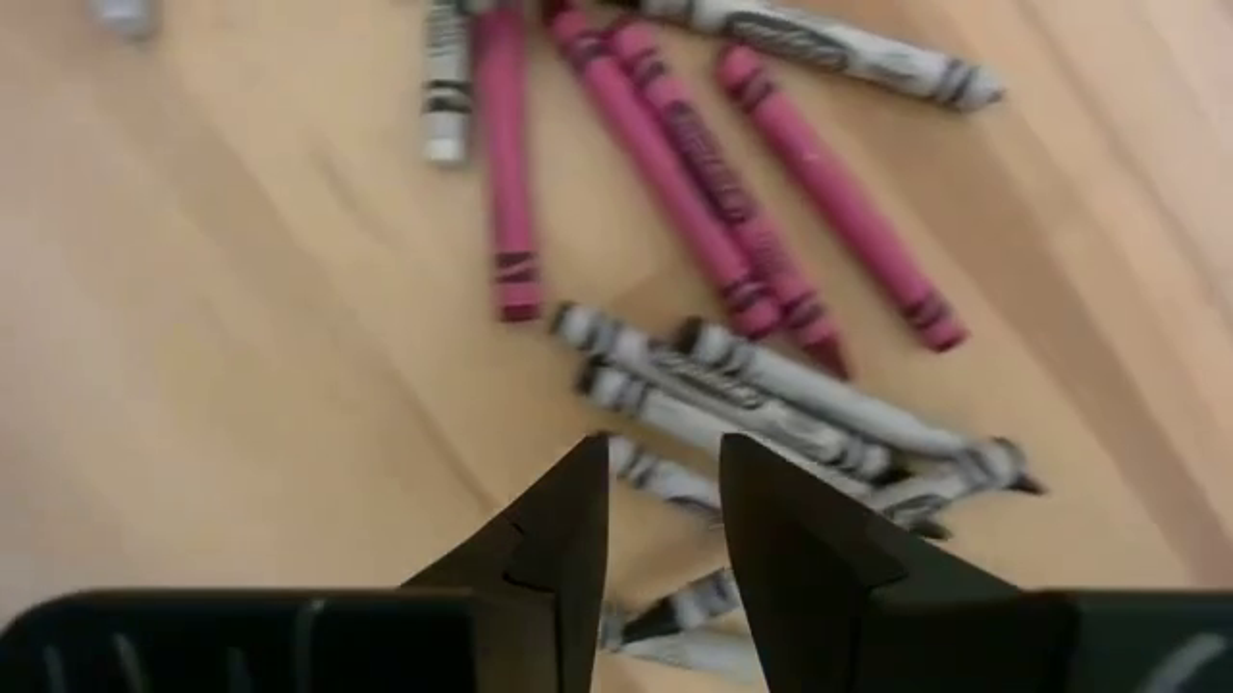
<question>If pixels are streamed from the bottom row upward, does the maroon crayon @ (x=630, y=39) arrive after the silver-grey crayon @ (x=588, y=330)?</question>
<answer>yes</answer>
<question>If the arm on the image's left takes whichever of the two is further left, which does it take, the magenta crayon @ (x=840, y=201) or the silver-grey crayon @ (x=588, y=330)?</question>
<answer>the silver-grey crayon</answer>
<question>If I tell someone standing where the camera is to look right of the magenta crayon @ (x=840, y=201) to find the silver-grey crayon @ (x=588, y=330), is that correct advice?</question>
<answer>no</answer>
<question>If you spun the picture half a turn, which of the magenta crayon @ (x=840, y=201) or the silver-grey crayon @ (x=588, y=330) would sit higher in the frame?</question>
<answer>the silver-grey crayon</answer>
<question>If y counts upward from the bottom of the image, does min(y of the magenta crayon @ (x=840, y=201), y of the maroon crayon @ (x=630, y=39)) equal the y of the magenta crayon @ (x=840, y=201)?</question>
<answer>yes</answer>
